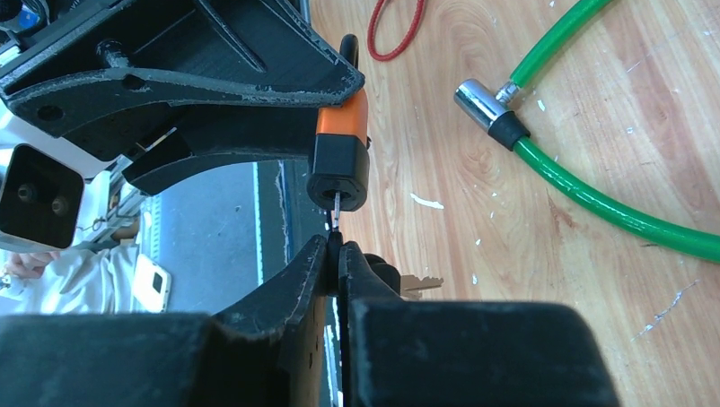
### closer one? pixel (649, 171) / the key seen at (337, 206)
The key seen at (337, 206) is in front.

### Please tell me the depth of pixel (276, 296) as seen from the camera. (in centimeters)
Its depth is about 9.0 cm.

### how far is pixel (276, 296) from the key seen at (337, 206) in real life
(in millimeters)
roughly 63 mm

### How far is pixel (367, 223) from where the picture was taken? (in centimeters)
Roughly 35.0 cm from the viewpoint.

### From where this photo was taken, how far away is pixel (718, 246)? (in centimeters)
Estimated at 18.1 cm.

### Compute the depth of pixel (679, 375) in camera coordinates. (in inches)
The depth is 7.6 in.

